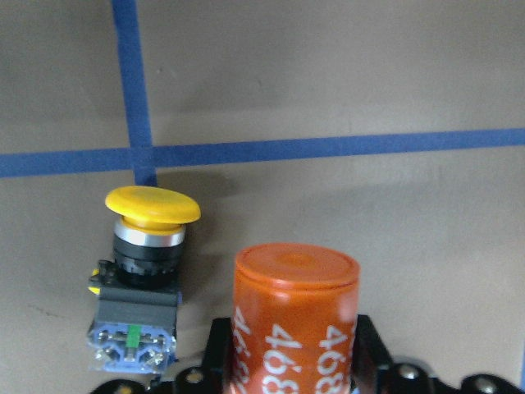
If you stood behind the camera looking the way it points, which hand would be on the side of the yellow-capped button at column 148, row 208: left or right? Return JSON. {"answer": "left"}
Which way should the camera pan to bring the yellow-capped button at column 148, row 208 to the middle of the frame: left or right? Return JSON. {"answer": "left"}
